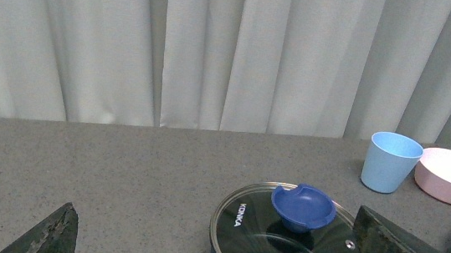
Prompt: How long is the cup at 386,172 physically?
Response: Approximately 10.4 cm.

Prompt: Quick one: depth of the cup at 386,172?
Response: Approximately 53.9 cm.

